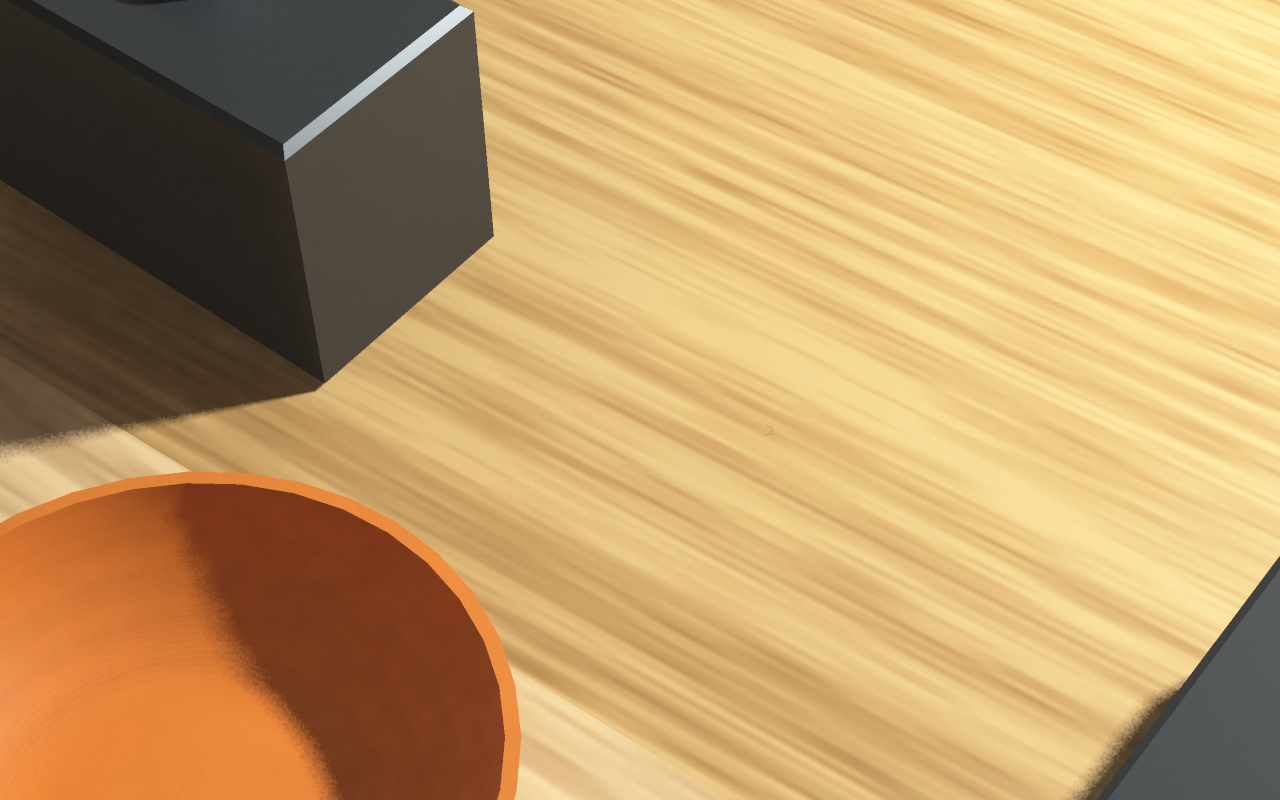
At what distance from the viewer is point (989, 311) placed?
0.539m

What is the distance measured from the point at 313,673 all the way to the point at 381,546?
1.19 inches

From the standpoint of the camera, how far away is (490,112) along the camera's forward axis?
0.586 m

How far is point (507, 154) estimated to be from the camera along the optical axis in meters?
0.576

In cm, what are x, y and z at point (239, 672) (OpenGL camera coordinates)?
(-8.1, -5.5, -47.0)

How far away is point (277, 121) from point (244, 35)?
0.029m

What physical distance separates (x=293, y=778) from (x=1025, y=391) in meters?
0.186

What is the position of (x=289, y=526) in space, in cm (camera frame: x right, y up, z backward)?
(-7.1, -2.6, -46.9)

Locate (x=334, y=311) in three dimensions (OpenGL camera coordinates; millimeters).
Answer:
(-68, 20, -514)

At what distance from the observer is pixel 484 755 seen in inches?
17.12

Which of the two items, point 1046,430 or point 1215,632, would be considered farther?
point 1046,430

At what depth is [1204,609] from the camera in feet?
1.583

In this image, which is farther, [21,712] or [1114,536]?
[1114,536]

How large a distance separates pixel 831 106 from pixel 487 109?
8.7 centimetres

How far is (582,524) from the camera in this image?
500 mm

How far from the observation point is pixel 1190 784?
0.415m

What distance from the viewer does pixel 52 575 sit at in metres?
0.467

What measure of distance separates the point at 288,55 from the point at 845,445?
0.485ft

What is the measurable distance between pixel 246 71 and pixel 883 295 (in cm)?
15.7

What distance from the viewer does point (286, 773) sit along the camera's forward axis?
0.454 meters
